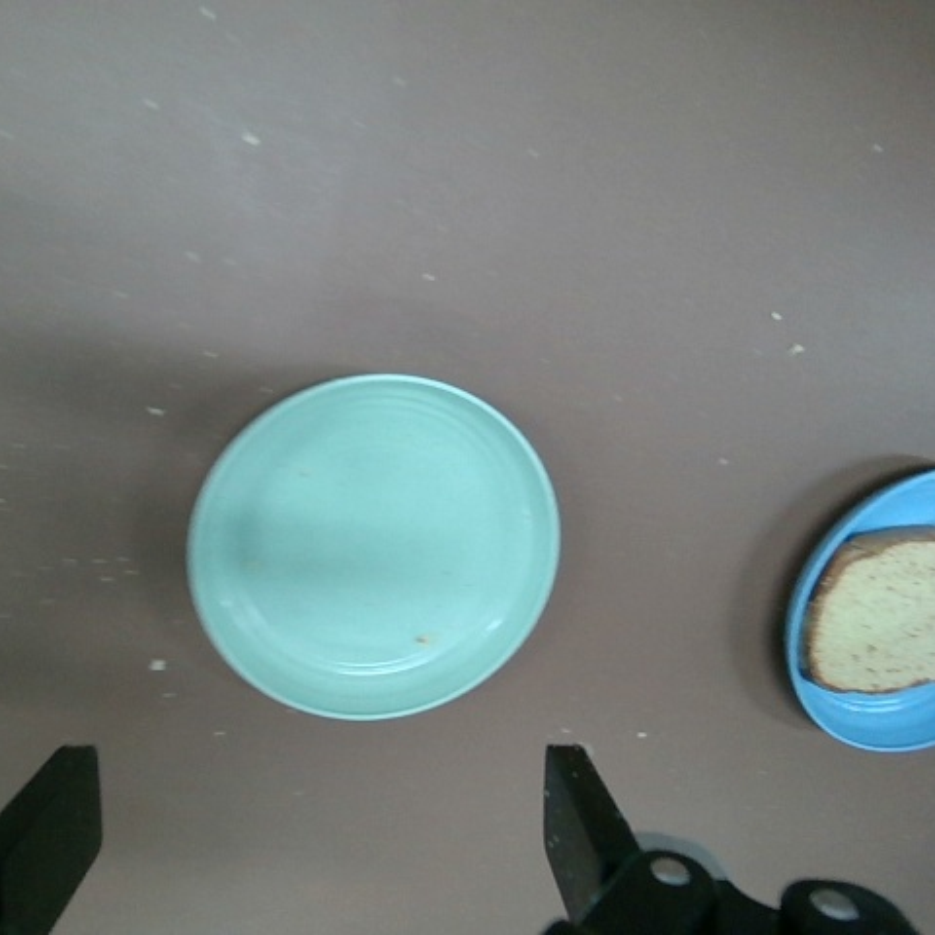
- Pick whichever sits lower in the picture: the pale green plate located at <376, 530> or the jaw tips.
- the jaw tips
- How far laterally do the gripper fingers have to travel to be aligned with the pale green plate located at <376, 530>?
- right 0.012 m
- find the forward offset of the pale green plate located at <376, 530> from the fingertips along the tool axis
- 0.261 m
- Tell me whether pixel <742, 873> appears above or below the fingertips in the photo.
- below
